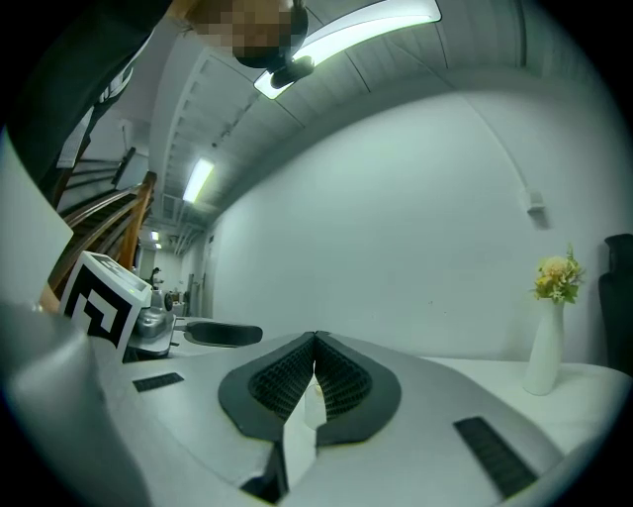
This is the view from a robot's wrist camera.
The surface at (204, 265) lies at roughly 2.590 metres from the camera.
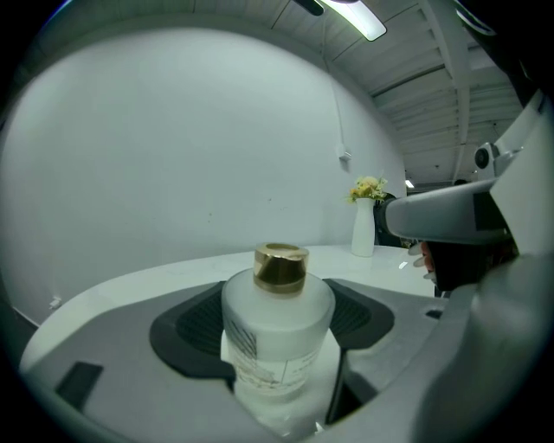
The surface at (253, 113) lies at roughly 0.506 metres from the camera.
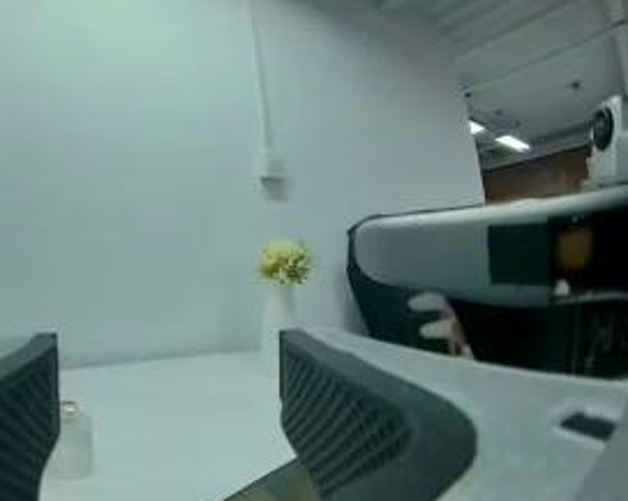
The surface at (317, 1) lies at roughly 1.429 metres from the camera.
